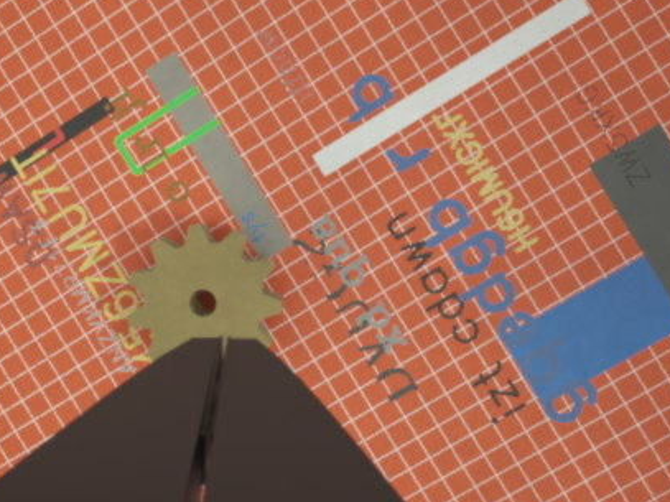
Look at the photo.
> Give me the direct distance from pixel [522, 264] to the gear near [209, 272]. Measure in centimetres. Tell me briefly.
Close to 10.9 centimeters.
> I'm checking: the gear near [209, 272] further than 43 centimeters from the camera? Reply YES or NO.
NO.
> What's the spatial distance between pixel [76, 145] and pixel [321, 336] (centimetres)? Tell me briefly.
Straight line: 11.3 centimeters.
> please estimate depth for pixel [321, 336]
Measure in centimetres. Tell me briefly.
22.5 centimeters.
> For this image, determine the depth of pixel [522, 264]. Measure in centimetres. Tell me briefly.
The camera is 22.6 centimeters from pixel [522, 264].
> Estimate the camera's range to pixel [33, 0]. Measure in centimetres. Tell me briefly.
It's 21.2 centimeters away.
